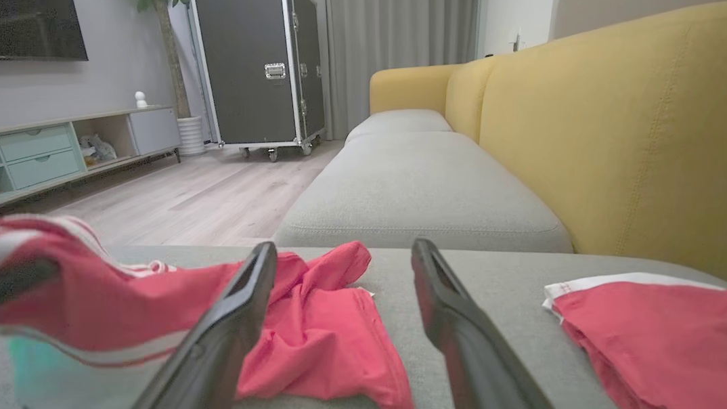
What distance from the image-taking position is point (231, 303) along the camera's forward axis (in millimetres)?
80

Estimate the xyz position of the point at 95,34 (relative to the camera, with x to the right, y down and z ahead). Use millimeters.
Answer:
(-2062, -1313, 2438)

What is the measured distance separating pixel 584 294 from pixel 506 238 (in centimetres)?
31.4

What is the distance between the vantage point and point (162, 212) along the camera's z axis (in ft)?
5.70

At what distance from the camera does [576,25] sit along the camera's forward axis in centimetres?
138.8

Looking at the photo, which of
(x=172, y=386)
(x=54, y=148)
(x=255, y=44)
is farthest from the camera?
(x=255, y=44)

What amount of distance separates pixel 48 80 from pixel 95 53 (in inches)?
19.17

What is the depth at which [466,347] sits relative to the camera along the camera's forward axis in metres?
0.07

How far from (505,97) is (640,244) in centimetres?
77.8

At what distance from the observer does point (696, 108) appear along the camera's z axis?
0.46m

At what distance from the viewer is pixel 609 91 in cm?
57.7

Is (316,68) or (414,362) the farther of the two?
(316,68)

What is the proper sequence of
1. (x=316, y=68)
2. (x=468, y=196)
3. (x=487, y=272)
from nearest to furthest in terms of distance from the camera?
1. (x=487, y=272)
2. (x=468, y=196)
3. (x=316, y=68)

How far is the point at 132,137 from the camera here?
7.923 feet

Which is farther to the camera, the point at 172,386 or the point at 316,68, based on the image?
the point at 316,68

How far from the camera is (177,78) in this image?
121.69 inches

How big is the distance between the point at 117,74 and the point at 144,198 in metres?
1.40

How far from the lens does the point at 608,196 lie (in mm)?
570

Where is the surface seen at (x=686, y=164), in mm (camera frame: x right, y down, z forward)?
(448, -56, 481)

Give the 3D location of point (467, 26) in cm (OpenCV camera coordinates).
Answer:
(99.2, -170.5, 335.9)

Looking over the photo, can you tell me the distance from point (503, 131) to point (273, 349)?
1.13m

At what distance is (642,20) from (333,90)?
327.8 centimetres

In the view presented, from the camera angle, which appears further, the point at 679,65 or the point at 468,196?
the point at 468,196
